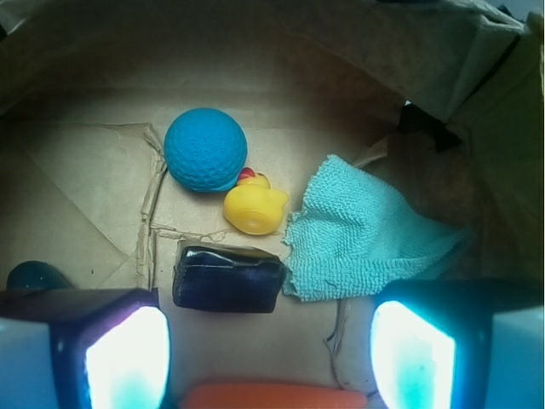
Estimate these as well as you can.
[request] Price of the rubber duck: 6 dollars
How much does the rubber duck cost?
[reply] 6 dollars
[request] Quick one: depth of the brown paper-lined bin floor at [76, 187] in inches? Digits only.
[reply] 5.7
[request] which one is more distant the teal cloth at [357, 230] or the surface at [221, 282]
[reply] teal cloth at [357, 230]
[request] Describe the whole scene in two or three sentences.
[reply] A few small items lie on creased brown paper or cardboard, including a blue ball, a yellow rubber duck, a teal cloth and a shiny dark block. Part of an orange object shows at the bottom edge, and a dark rounded item sits at the left. Two gripper fingers with bright, bluish-white glowing areas reach in from the lower corners.
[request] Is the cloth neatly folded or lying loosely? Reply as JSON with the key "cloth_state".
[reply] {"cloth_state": "lying loosely"}
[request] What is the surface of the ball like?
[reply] Covered in small dimples
